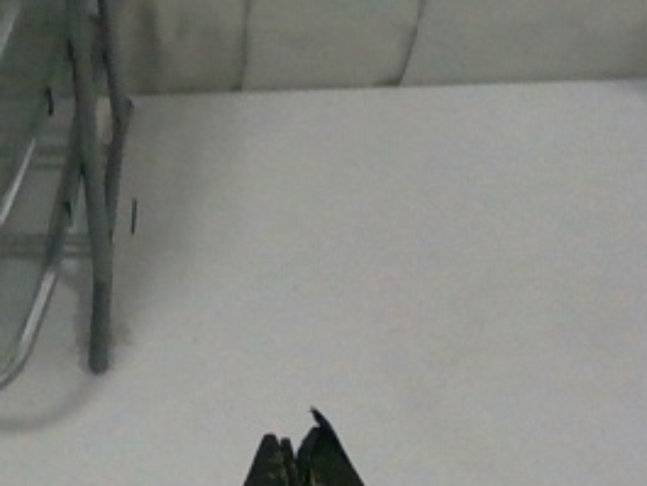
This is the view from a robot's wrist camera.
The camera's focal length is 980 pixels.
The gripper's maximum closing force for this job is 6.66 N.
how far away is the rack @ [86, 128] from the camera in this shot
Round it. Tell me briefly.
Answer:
Roughly 47 cm.
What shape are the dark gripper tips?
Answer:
Pointed and tapering.
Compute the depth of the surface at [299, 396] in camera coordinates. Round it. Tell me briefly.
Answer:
Roughly 46 cm from the viewpoint.
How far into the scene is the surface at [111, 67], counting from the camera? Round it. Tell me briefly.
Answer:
About 59 cm from the camera.
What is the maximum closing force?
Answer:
The maximum closing force is 6.66 N.
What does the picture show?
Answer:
A plain pale surface with a grey metal tubular frame at the left, a panelled backdrop along the top, and dark gripper tips at the bottom.
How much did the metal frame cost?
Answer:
Can't tell from the photo.
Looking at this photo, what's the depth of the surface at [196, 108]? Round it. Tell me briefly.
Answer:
Depth: 69 cm.
